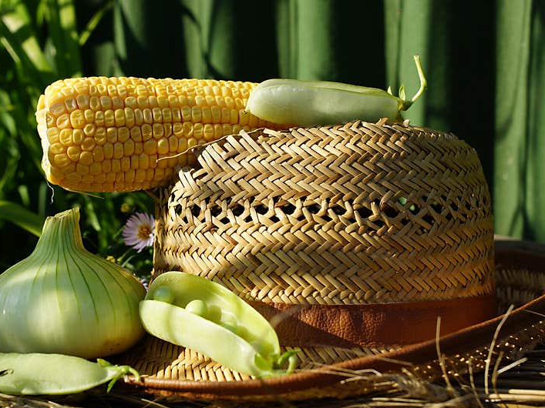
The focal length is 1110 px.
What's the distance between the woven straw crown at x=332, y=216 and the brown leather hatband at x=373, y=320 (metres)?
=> The segment joining the woven straw crown at x=332, y=216 and the brown leather hatband at x=373, y=320 has a length of 0.053 m.
